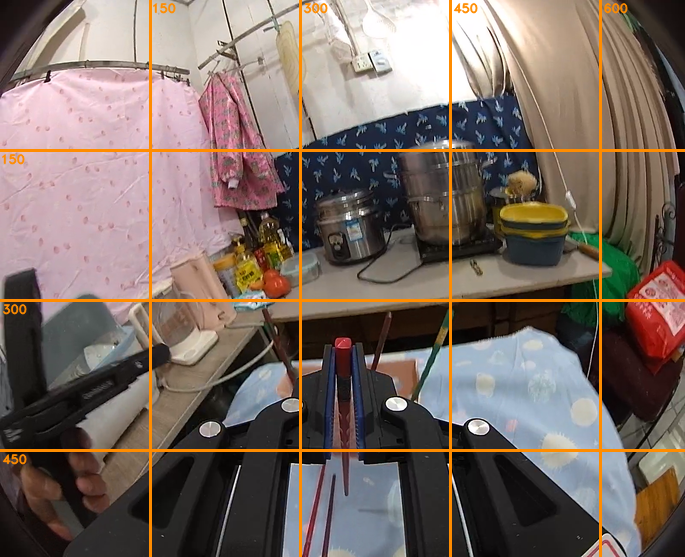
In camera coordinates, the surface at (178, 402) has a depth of 0.478 metres.
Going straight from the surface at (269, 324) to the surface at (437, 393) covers 0.294 metres.
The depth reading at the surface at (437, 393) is 0.403 metres.
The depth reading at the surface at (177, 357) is 0.617 metres.
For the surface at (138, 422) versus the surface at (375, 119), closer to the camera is the surface at (138, 422).
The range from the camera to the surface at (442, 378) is 0.415 metres.
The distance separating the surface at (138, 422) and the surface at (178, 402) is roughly 0.133 metres.
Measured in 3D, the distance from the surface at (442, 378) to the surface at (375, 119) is 1.029 metres.
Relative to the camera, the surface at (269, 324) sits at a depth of 0.367 metres.
